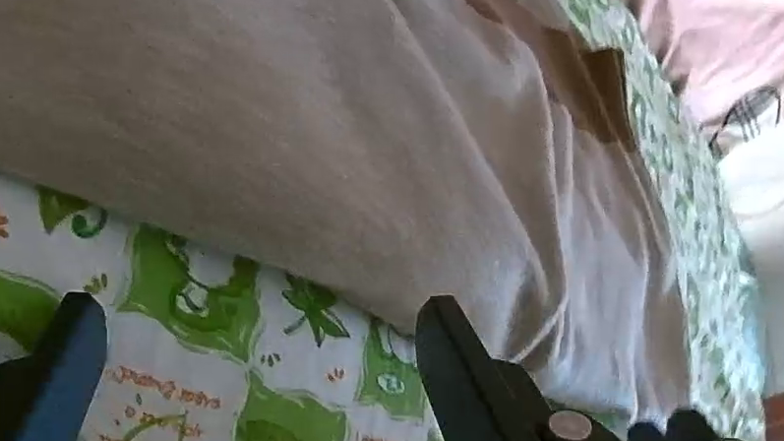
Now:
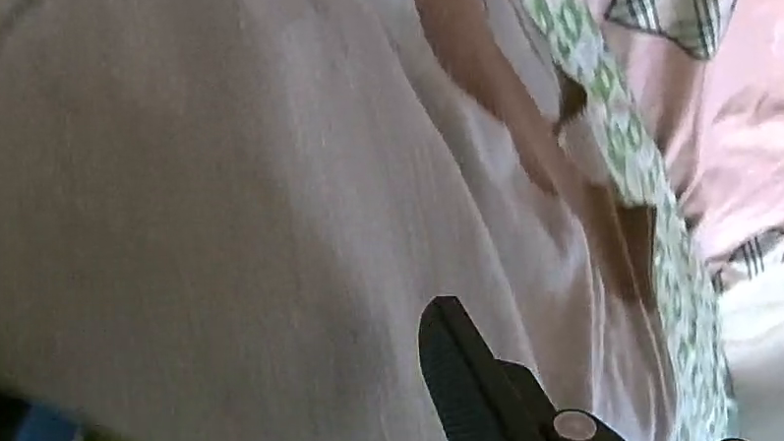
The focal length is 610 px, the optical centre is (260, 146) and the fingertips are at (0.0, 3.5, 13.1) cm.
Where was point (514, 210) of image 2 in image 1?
[444, 19]
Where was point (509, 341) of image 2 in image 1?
[445, 125]
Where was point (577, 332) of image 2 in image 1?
[531, 136]
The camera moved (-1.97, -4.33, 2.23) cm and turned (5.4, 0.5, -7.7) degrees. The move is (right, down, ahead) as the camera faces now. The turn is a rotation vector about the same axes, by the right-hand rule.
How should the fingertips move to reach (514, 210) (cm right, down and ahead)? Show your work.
In image 1: (444, 19)
Lens distortion: too large to triangulate
Depth: about 22.2 cm
Right of the camera: about 9.9 cm
Down from the camera: about 2.5 cm
Offset = (right, down, depth) - fingertips = (9.9, 2.5, 22.2) - (0.0, 3.5, 13.1) = (9.9, -1.0, 9.1) cm
Would the fingertips close on that exact spot? no
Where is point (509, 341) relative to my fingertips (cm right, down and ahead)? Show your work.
In image 1: (445, 125)
Lens distortion: too large to triangulate
Depth: about 17.0 cm
Right of the camera: about 7.7 cm
Down from the camera: about 6.0 cm
Offset = (right, down, depth) - fingertips = (7.7, 6.0, 17.0) - (0.0, 3.5, 13.1) = (7.7, 2.5, 3.9) cm
Would the fingertips close on that exact spot? no
